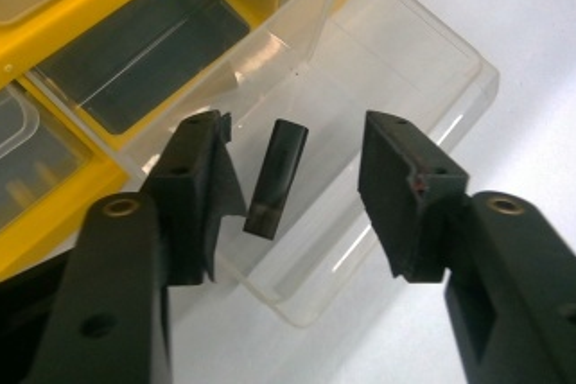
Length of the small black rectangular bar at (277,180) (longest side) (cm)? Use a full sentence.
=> The physical length of the small black rectangular bar at (277,180) comes to roughly 6.0 cm.
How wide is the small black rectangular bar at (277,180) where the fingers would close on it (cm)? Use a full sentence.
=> A grasp on the small black rectangular bar at (277,180) requires a jaw opening of about 1.7 cm.
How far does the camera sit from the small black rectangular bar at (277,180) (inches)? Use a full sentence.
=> From the lens, the small black rectangular bar at (277,180) is about 7.7 in away.
